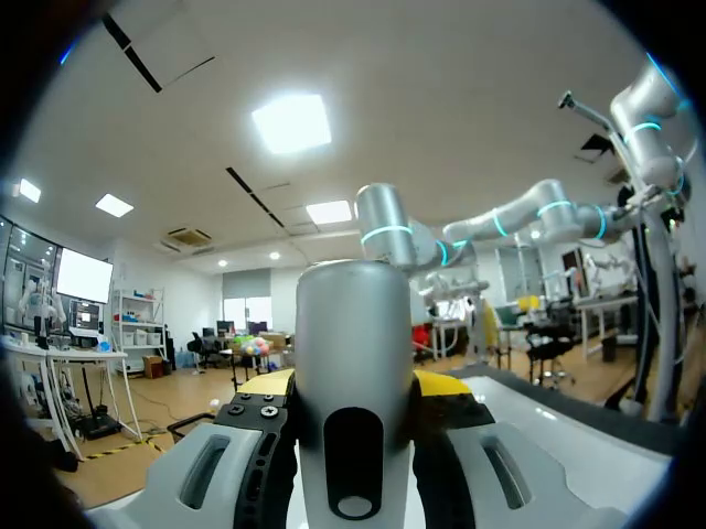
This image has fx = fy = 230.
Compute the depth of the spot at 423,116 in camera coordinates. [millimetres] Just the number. 1738
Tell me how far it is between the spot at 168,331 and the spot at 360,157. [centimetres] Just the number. 491.8
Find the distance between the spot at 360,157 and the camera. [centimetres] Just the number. 229.4
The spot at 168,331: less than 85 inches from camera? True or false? false
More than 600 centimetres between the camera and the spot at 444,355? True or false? false
